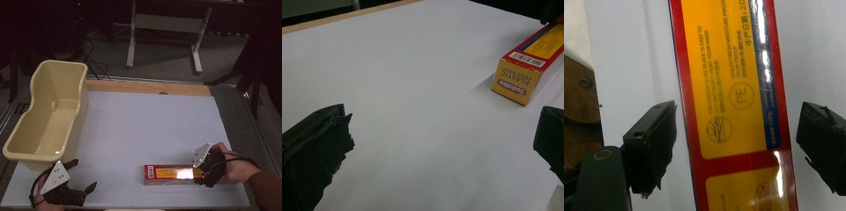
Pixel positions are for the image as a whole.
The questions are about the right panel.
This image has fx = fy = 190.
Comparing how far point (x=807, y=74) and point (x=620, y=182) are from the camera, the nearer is point (x=620, y=182).
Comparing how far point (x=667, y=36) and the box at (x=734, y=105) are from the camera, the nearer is the box at (x=734, y=105).
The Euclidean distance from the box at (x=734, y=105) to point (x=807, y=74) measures 0.090 m.
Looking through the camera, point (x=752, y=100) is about 0.094 m away.
